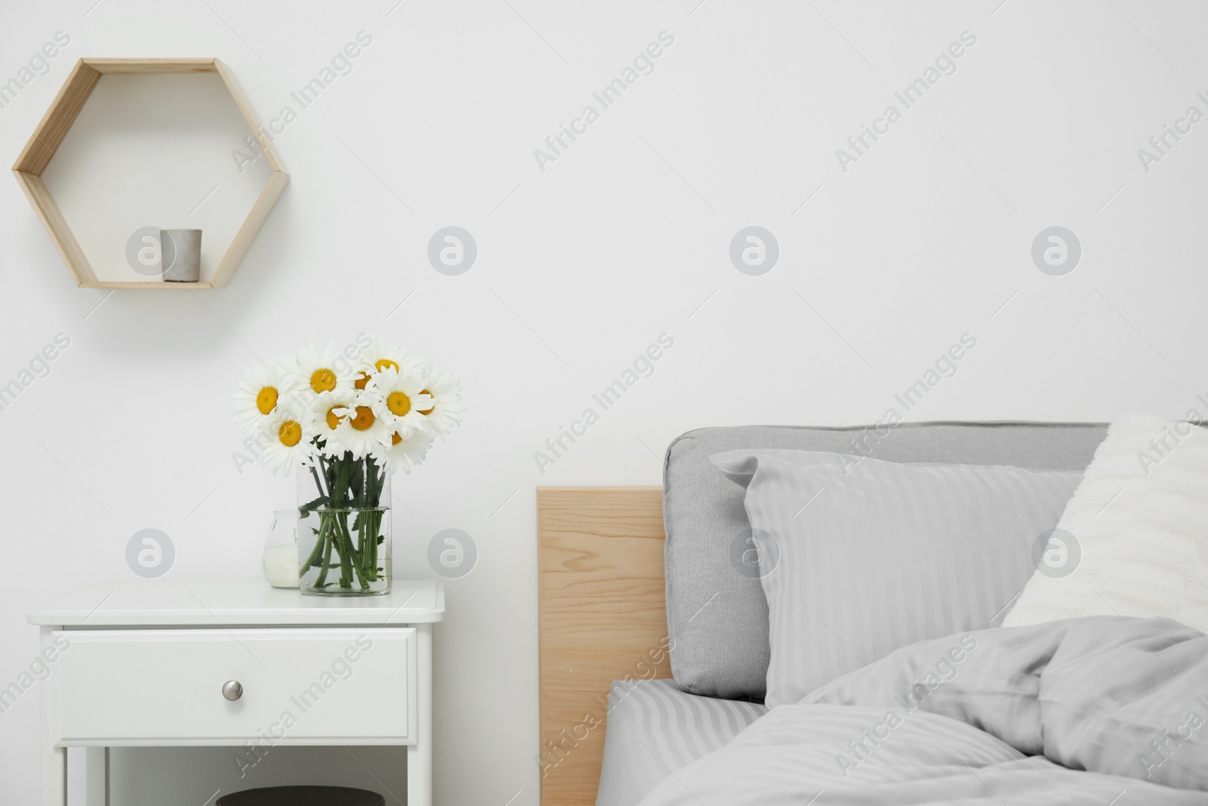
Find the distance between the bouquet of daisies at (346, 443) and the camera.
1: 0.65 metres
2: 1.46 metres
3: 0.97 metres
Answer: 2
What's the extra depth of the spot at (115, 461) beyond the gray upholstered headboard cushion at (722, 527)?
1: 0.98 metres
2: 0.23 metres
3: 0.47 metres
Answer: 2
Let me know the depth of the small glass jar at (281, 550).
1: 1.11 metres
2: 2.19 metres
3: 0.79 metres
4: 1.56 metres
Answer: 4
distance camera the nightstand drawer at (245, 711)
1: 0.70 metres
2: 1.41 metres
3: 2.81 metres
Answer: 2
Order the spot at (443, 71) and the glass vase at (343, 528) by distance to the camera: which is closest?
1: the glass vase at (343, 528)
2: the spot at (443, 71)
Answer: 1
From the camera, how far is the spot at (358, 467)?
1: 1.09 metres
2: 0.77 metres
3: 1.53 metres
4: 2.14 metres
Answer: 3
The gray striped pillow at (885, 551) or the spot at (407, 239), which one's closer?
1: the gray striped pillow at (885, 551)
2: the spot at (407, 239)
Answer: 1
